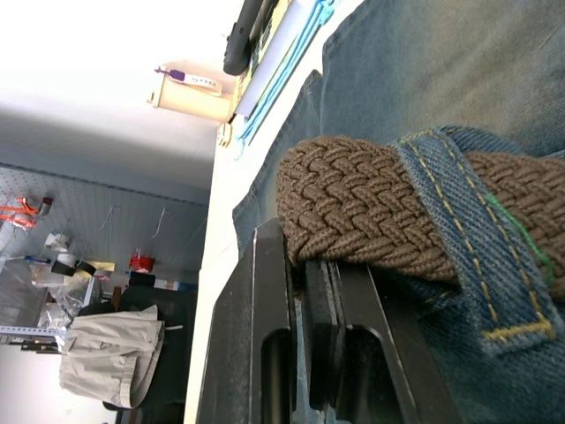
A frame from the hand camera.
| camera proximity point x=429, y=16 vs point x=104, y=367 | Point x=429, y=16. |
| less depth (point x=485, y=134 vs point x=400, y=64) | Point x=485, y=134. |
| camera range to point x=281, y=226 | 80 millimeters. |
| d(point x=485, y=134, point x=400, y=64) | 196 millimeters. |
